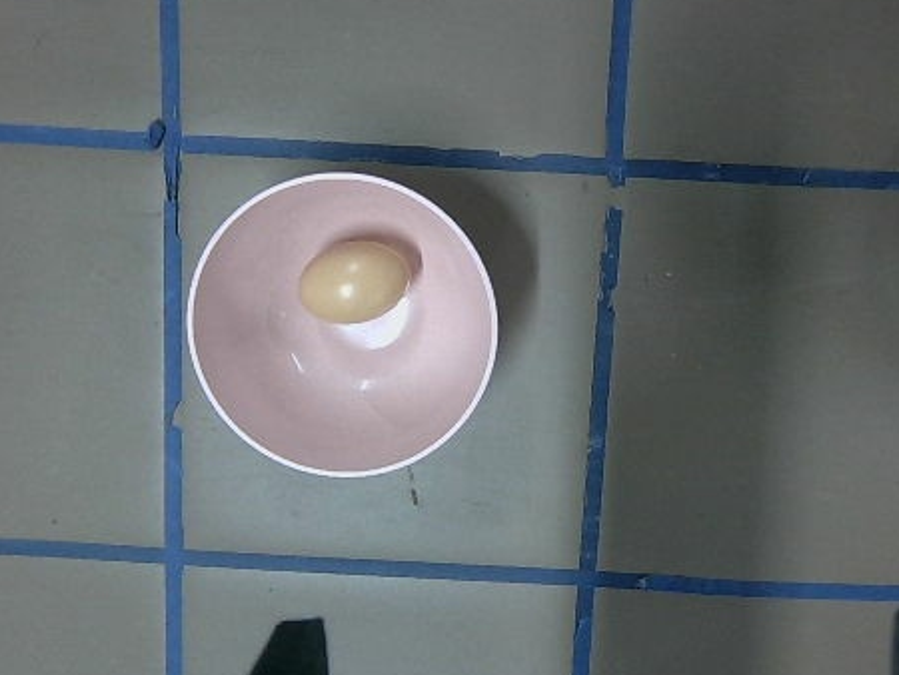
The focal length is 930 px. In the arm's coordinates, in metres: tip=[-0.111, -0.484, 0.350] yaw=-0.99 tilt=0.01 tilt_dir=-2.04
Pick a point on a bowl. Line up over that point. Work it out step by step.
Bowl: at (346, 418)
Where the gripper would land: (556, 337)
Gap right in the image ≈ -0.112 m
Gap up in the image ≈ -0.036 m
Image right, in the arm's axes = (cos(yaw), sin(yaw)) = (cos(-0.99), sin(-0.99)) = (0.549, -0.836)
Image up, in the arm's axes = (-sin(yaw), cos(yaw)) = (0.836, 0.549)
Move = gap right × image right + gap up × image up = -0.112 × (0.549, -0.836) + (-0.036) × (0.836, 0.549) = (-0.092, 0.074) m
Target = tip + move = (-0.111, -0.484) + (-0.092, 0.074) = (-0.203, -0.410) m
Distance to move = √((-0.092)² + 0.074²) = 0.118 m
Lined up before moving (within 0.02 m)? 0.118 ≥ 0.02, so no
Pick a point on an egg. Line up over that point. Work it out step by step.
Egg: at (350, 282)
Where the gripper would land: (556, 337)
Gap right in the image ≈ -0.104 m
Gap up in the image ≈ 0.036 m
Image right, in the arm's axes = (cos(yaw), sin(yaw)) = (cos(-0.99), sin(-0.99)) = (0.549, -0.836)
Image up, in the arm's axes = (-sin(yaw), cos(yaw)) = (0.836, 0.549)
Move = gap right × image right + gap up × image up = -0.104 × (0.549, -0.836) + 0.036 × (0.836, 0.549) = (-0.027, 0.107) m
Target = tip + move = (-0.111, -0.484) + (-0.027, 0.107) = (-0.138, -0.377) m
Distance to move = √((-0.027)² + 0.107²) = 0.110 m
Lined up before moving (within 0.02 m)? 0.110 ≥ 0.02, so no
